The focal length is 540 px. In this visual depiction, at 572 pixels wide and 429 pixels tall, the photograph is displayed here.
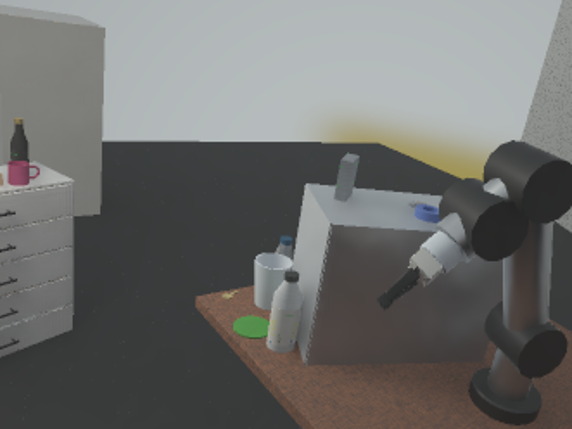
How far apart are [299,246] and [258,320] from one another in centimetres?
19.1

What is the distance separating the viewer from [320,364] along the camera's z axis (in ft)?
3.644

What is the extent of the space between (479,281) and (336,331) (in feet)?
1.048

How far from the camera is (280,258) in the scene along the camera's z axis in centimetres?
131.6

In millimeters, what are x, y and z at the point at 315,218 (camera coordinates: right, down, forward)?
(62, 11, 1106)

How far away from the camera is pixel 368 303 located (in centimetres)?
107.5

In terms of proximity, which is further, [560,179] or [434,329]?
[434,329]

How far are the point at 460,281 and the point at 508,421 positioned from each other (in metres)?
0.284

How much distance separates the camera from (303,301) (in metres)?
1.154

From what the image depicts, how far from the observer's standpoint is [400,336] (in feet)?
3.673

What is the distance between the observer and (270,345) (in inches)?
44.98

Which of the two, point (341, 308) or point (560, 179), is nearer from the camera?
point (560, 179)

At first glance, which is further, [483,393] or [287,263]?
[287,263]

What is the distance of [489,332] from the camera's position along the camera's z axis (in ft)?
3.395

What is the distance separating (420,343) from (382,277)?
19.7 cm

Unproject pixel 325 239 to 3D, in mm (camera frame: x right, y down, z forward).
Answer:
(77, 49, 1020)

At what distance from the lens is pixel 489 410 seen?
1006mm

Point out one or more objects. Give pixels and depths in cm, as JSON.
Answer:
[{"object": "cup", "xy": [270, 277], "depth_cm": 124.9}, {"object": "bottle", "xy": [286, 313], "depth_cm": 110.5}]
